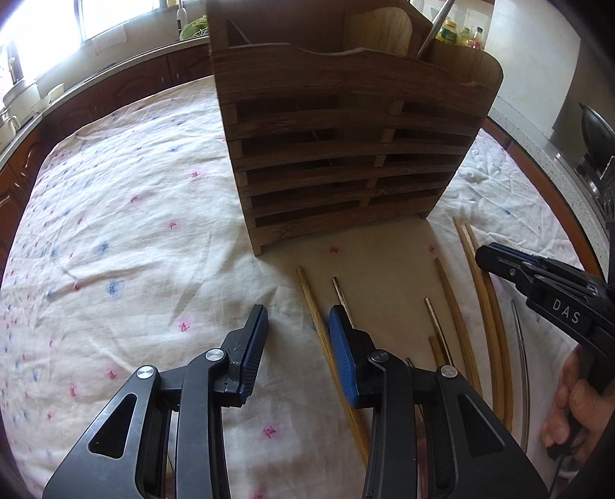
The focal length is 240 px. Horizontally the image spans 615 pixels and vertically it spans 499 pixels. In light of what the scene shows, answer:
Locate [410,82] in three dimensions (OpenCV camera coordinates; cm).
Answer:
(4.7, -6.9, 7.0)

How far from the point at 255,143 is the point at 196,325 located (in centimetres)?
9.8

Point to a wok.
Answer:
(595,131)

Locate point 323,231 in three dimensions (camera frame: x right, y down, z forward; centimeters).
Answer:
(1.8, -1.4, 15.5)

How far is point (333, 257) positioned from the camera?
5.74 inches

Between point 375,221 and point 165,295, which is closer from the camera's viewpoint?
point 165,295

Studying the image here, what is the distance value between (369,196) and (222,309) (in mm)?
104

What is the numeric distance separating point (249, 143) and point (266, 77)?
0.088ft

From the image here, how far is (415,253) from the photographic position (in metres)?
0.151

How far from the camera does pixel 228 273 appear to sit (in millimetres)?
137

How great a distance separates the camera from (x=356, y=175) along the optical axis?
11.1cm

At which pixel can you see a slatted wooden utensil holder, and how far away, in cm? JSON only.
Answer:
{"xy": [346, 127], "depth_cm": 8.6}

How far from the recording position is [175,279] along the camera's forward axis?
13.3cm

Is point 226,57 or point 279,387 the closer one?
point 226,57

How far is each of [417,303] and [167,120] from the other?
333mm

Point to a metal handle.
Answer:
[434, 27]

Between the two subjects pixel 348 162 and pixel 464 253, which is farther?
pixel 464 253

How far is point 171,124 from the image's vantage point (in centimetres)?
23.6

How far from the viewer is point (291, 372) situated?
0.359 ft

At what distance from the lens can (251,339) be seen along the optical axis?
0.088m
